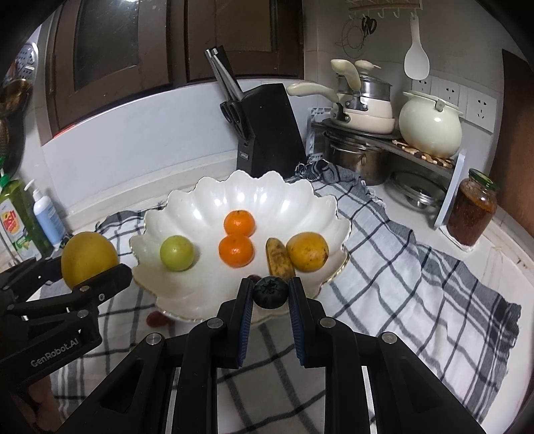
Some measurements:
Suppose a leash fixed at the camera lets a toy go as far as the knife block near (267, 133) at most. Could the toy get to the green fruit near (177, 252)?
yes
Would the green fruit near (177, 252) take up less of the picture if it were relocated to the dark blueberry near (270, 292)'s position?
no
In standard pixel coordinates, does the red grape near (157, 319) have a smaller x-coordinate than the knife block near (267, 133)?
yes
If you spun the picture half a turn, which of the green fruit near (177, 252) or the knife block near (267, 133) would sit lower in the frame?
the knife block
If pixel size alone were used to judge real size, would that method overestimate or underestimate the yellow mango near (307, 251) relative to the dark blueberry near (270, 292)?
underestimate
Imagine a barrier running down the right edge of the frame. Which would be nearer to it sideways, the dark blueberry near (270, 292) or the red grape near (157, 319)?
the dark blueberry
